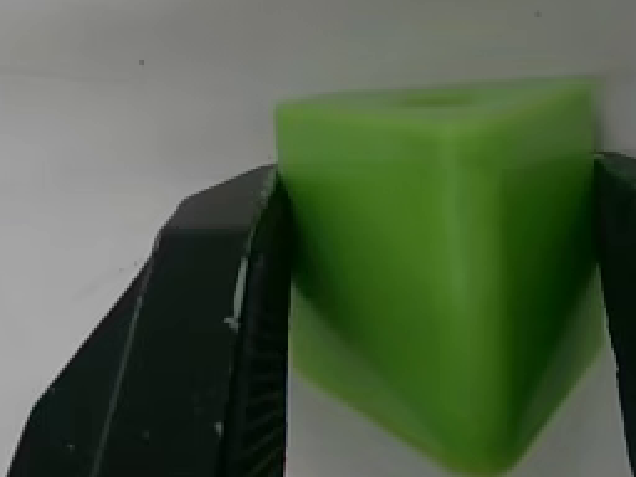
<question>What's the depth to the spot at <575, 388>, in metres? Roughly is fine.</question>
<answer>0.09</answer>
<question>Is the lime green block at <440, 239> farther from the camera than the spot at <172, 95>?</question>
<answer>No</answer>
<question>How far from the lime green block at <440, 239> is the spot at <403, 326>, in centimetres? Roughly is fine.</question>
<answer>1</answer>
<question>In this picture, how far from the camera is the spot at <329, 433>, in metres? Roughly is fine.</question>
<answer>0.10</answer>
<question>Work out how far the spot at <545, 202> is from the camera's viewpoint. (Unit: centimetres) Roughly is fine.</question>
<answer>8</answer>
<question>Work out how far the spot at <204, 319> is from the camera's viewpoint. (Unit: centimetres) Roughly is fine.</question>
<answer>7</answer>
